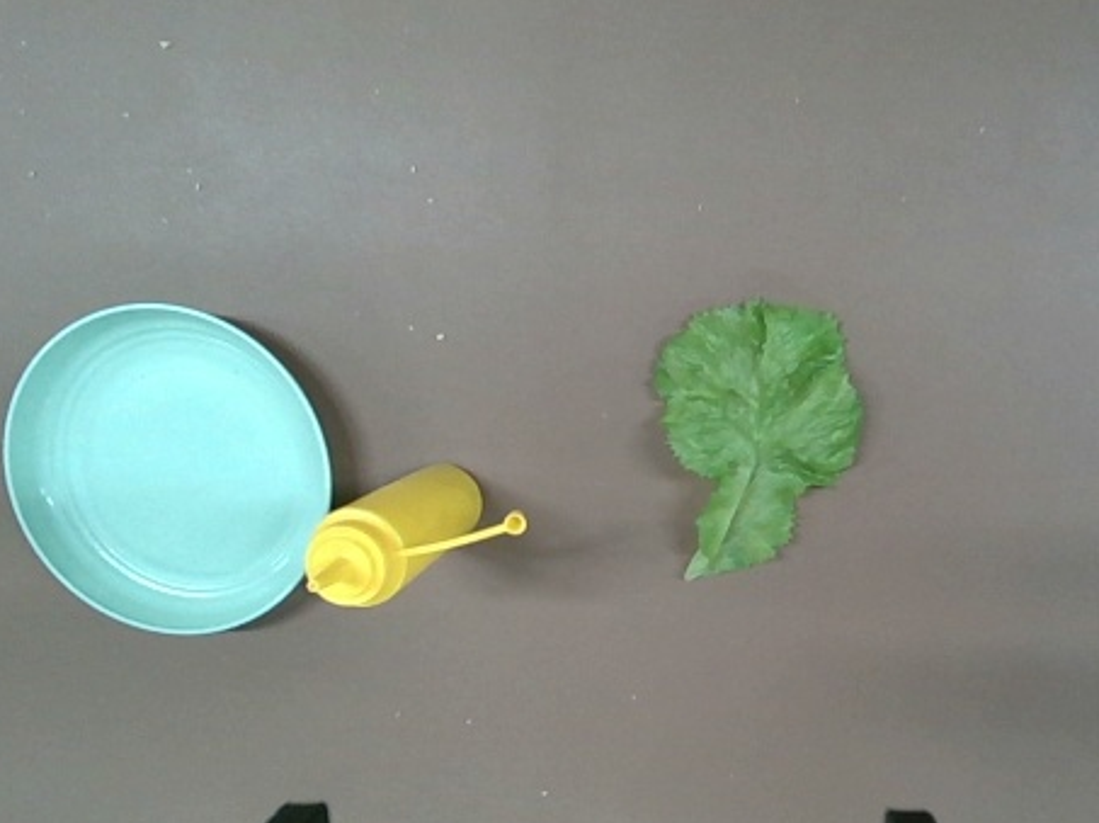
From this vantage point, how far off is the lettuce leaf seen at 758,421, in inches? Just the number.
21.2
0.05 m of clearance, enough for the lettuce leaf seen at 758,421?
No.
